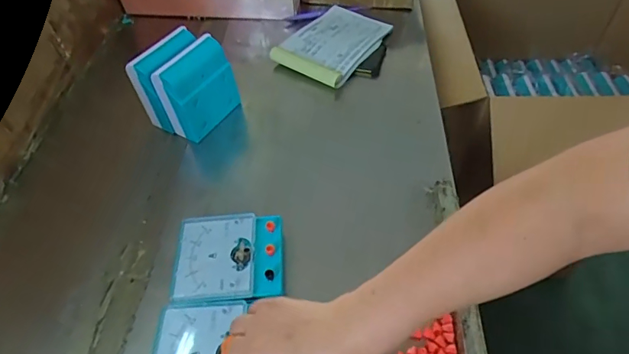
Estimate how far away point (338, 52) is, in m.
0.782
